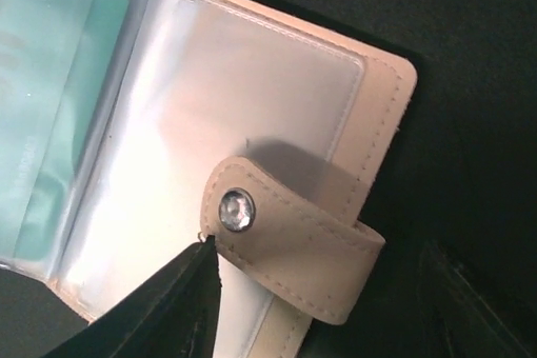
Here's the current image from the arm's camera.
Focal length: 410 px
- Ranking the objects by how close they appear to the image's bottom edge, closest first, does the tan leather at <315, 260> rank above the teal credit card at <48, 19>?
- yes
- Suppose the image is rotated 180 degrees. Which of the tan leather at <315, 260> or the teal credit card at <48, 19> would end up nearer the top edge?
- the tan leather
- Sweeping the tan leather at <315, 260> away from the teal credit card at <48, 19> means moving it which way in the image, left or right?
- right
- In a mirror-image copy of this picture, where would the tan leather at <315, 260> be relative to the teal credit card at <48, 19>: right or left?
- left
